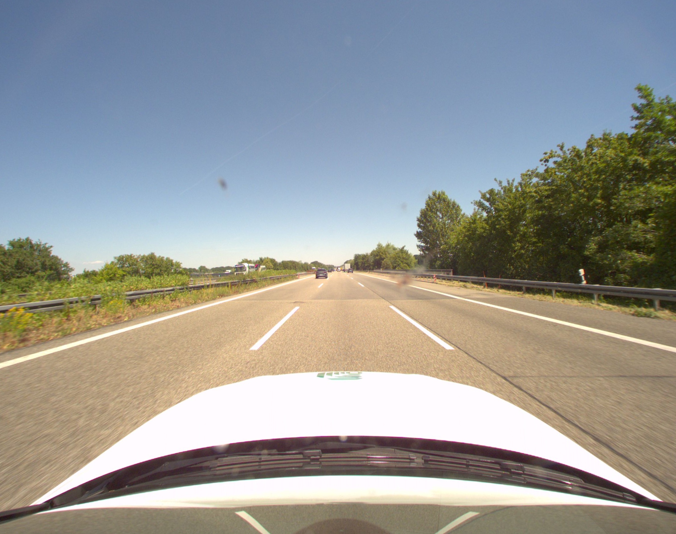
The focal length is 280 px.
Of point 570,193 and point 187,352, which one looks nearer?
point 187,352

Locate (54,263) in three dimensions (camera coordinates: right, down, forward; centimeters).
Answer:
(-3162, -40, 3097)

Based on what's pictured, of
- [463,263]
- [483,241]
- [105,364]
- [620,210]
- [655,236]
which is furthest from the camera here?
[463,263]

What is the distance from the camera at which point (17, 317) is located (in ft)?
21.4

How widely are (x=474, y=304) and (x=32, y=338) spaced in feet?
44.3

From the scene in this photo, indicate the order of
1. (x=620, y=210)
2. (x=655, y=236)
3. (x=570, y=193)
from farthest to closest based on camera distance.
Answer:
(x=570, y=193), (x=620, y=210), (x=655, y=236)

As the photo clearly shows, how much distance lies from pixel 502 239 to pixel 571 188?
5895 millimetres

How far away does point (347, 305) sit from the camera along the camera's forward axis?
11.5 meters

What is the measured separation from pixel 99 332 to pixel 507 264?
22956 millimetres

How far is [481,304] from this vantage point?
11.4 m

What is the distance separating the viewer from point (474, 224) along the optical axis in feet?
83.2

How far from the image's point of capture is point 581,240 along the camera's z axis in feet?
48.7

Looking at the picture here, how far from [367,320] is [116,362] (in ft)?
18.9

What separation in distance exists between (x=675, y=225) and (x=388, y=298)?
10.6m

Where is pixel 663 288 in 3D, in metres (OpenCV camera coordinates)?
(11.16, 0.73, 9.69)

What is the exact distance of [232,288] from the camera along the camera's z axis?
18944 mm

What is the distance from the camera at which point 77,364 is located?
4.66m

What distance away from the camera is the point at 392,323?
311 inches

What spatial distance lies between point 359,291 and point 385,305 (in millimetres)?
7092

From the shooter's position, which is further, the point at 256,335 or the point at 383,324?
the point at 383,324

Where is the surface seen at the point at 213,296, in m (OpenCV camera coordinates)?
(-7.08, 1.64, 15.84)

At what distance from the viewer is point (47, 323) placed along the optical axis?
6.94 meters
